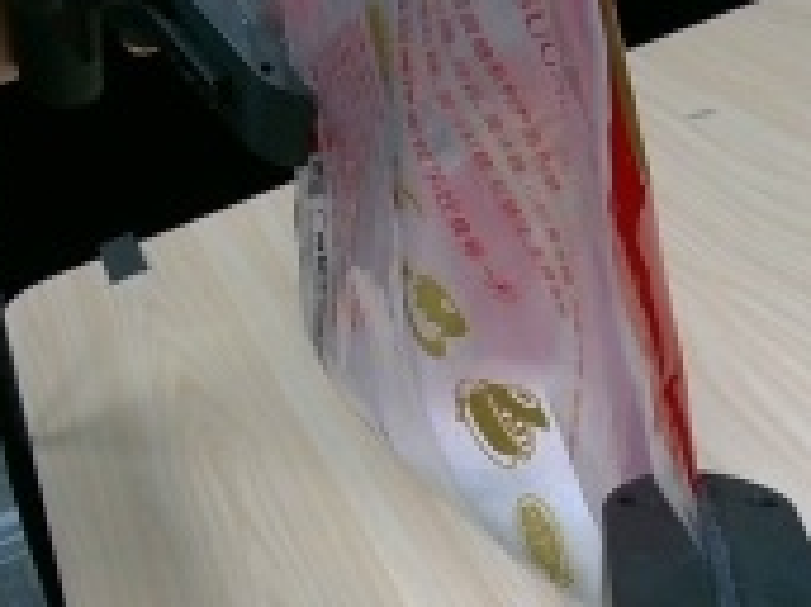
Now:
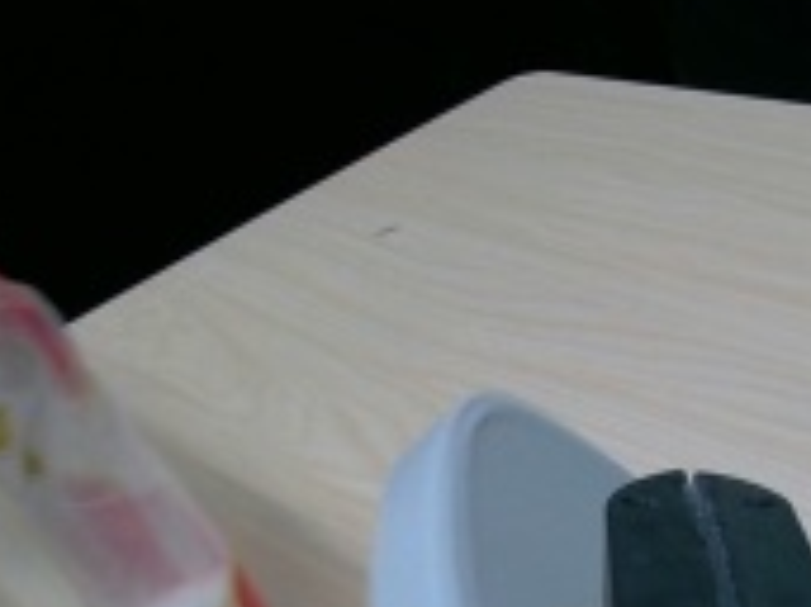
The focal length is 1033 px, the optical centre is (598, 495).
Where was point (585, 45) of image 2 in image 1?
out of view
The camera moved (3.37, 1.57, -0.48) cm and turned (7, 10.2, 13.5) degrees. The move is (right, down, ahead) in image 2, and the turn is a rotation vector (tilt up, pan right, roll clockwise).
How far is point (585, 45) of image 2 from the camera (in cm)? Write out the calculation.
Same point in image 1: out of view, so can't triangulate
Depth ~ 160.3 cm
